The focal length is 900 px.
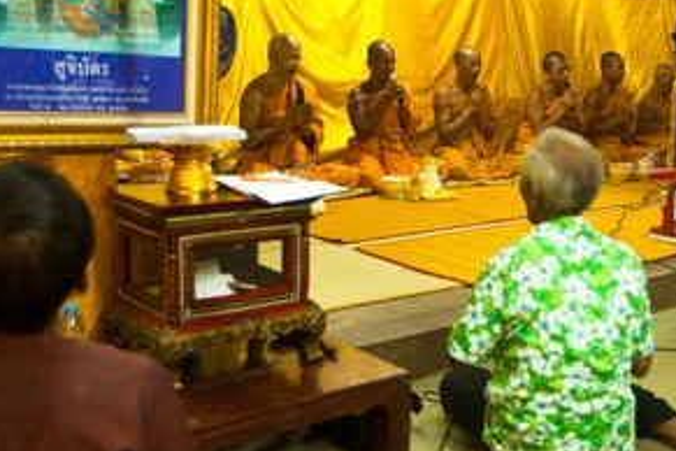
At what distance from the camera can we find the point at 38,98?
2551 mm

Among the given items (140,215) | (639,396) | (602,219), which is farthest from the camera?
(602,219)

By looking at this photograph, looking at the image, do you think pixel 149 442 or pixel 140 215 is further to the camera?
pixel 140 215

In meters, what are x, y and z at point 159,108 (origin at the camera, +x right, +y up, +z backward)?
(-0.52, 0.34, -2.74)

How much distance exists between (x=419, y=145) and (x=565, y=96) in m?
1.49

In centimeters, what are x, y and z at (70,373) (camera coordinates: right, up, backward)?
(-33, -18, -117)

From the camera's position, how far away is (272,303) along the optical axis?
264cm

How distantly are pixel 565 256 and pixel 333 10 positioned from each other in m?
5.98

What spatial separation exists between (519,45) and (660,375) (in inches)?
242

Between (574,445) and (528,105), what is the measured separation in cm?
619

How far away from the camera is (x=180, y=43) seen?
273 cm

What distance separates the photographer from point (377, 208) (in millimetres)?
6333

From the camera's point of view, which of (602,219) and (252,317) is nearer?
(252,317)

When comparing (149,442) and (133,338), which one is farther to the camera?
(133,338)

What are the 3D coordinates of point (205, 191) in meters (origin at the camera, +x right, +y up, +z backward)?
(-0.36, 0.09, -2.57)

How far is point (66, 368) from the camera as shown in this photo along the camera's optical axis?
3.86 feet

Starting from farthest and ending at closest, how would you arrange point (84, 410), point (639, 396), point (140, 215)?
point (639, 396) > point (140, 215) > point (84, 410)

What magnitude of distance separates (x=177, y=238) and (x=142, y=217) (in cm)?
15

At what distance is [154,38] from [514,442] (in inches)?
62.3

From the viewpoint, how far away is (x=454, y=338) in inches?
102

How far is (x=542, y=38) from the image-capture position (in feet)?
30.9

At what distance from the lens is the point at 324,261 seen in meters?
4.69

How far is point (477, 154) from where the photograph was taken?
8201 millimetres
